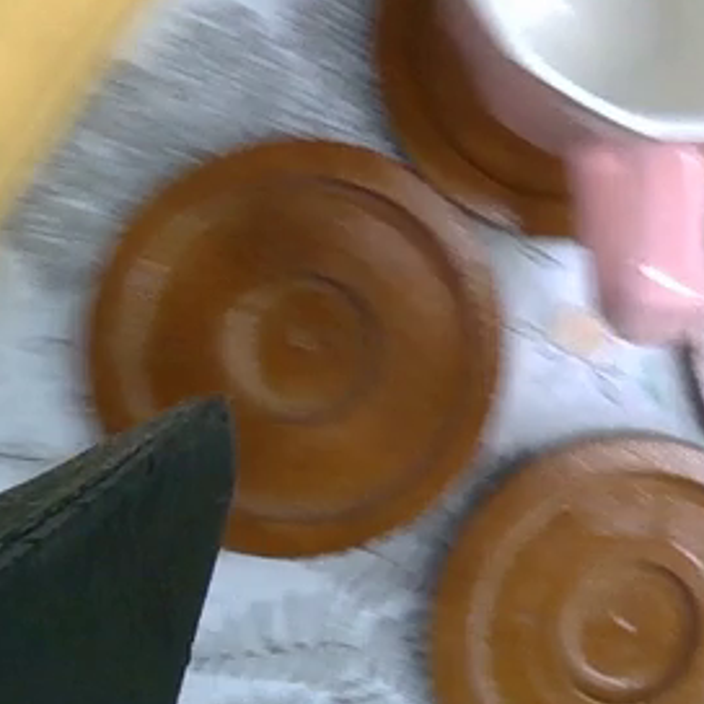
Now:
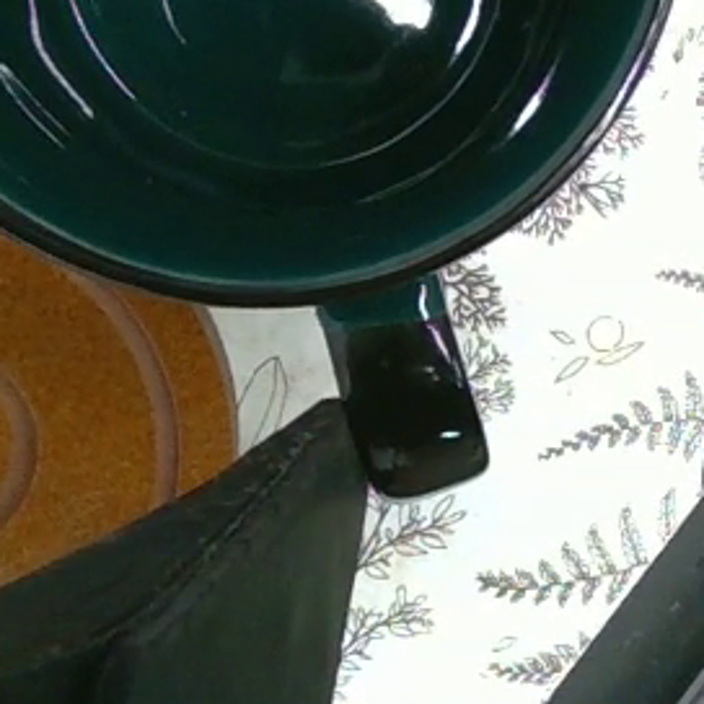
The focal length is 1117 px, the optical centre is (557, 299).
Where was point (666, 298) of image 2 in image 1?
out of view
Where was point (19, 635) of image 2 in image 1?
on the gripper
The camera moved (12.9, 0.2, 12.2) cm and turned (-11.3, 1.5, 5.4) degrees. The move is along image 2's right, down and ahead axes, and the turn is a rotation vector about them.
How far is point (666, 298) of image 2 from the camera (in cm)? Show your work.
Same point in image 1: out of view, so can't triangulate
Depth: about 22.2 cm
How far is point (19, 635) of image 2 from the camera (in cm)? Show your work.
Same point in image 1: it moves with the camera, so can't triangulate
Depth: about 7.1 cm
